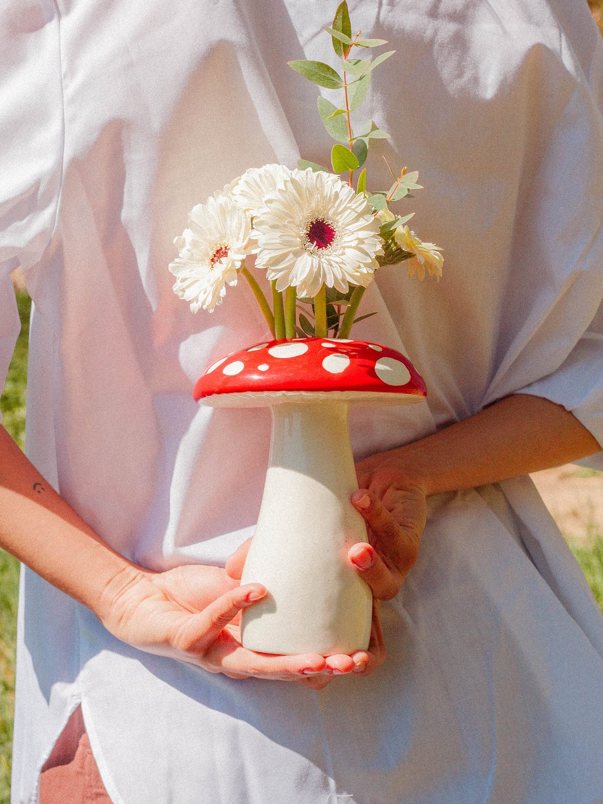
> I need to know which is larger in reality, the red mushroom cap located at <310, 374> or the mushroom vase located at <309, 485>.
Looks like the mushroom vase.
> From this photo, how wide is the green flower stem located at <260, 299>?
I'd say 0.7 cm.
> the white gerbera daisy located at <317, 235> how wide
I'd put it at 8.5 cm.
